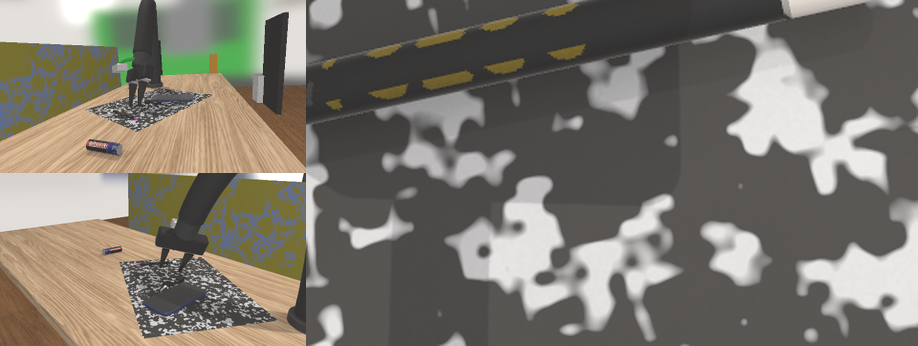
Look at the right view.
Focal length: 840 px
What's the depth to the spot at (384,308)?
(a) 22.5 cm
(b) 36.6 cm
(c) 13.8 cm
=> (c)
In this photo, does the pen near (501,50) lie less than 5 cm from the point the shot was taken from?
(a) No
(b) Yes
=> (a)
Find the distance between the spot at (391,56) and the camera.
(a) 54.5 cm
(b) 13.2 cm
(c) 26.9 cm
=> (b)
how far away is the spot at (915,159) from the camera in this shot
(a) 17.6 cm
(b) 26.0 cm
(c) 11.8 cm
(d) 38.6 cm
=> (c)
